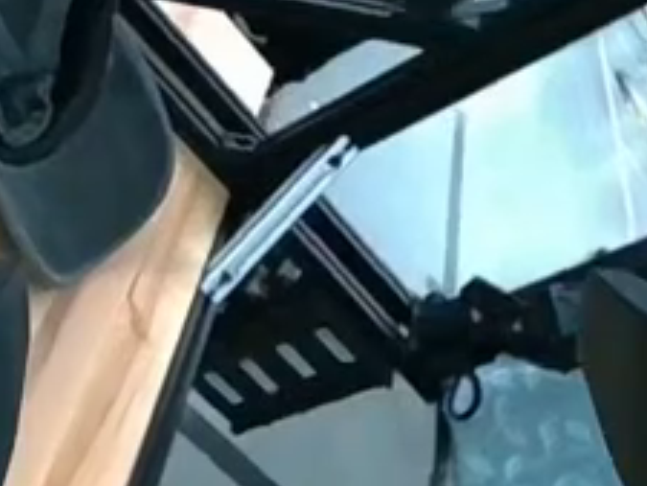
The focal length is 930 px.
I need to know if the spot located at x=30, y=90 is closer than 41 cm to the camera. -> No.
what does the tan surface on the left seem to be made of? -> wood, or wood-look board
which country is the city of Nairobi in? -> Nairobi is in Kenya.
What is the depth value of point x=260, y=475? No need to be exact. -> Roughly 192 cm from the viewpoint.
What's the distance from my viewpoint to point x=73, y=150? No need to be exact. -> Close to 60 cm.
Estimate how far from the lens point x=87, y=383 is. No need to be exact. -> Estimated at 56 cm.
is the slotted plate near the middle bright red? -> No, the slotted plate is black.
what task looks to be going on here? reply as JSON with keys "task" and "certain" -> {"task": "possibly assembling or working on a frame of dark bars", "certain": false}
